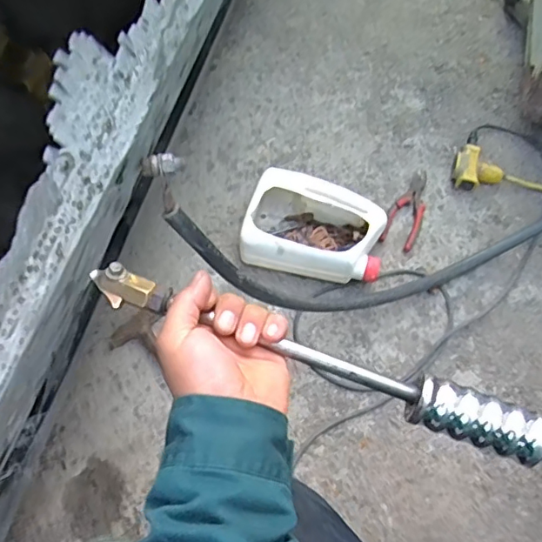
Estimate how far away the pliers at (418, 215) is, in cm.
98.3
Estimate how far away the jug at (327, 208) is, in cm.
92.3
